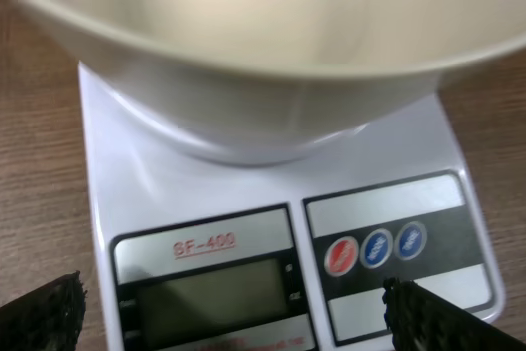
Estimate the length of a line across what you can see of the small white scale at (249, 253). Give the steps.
Physical size ~ 15.3 cm
Edge pixels: (92, 213), (480, 213)
Size in pixels = 480 - 92 = 388 px
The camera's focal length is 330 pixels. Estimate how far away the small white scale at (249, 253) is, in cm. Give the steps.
Depth = focal length * physical size / size in pixels = 330 * 15.3 / 388 = 13.0 cm
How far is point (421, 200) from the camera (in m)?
0.129
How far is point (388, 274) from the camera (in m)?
0.123
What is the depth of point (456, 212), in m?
0.130
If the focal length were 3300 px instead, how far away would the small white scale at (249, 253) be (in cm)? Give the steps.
Depth = focal length * physical size / size in pixels = 3300 * 15.3 / 388 = 130.1 cm
